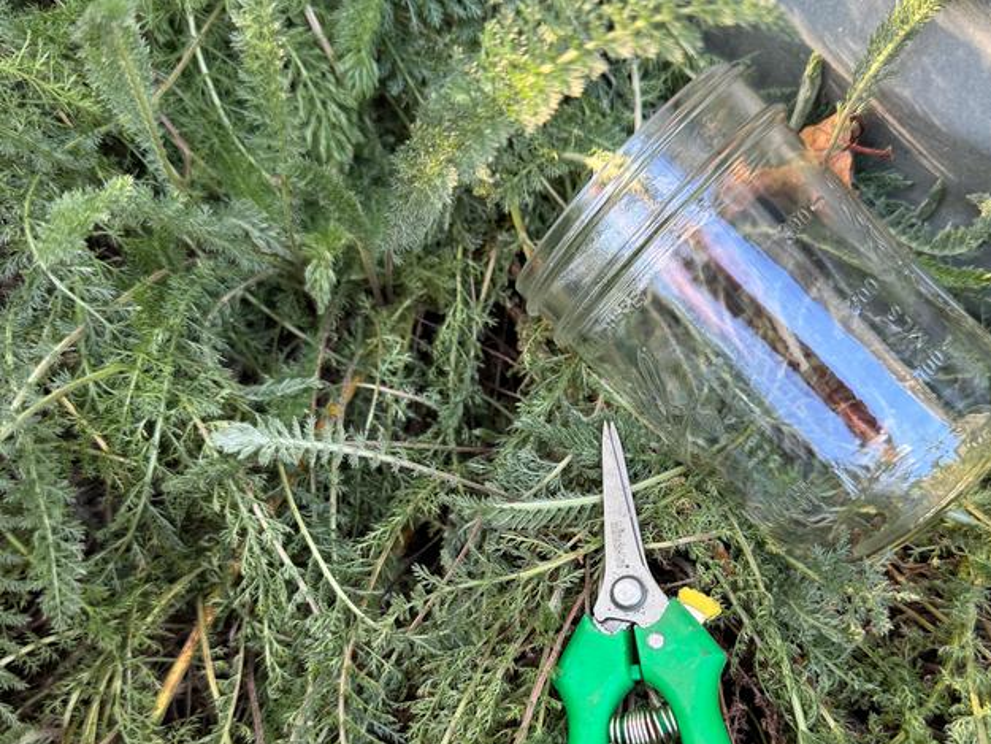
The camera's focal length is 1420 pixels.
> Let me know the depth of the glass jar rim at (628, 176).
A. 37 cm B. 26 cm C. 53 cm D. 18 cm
A
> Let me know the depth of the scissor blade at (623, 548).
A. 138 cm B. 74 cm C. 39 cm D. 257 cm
C
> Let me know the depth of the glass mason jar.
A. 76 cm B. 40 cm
B
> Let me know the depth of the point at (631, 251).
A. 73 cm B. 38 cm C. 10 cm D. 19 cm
B
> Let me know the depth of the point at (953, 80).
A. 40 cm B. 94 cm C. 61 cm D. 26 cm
A
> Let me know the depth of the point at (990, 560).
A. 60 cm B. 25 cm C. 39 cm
C
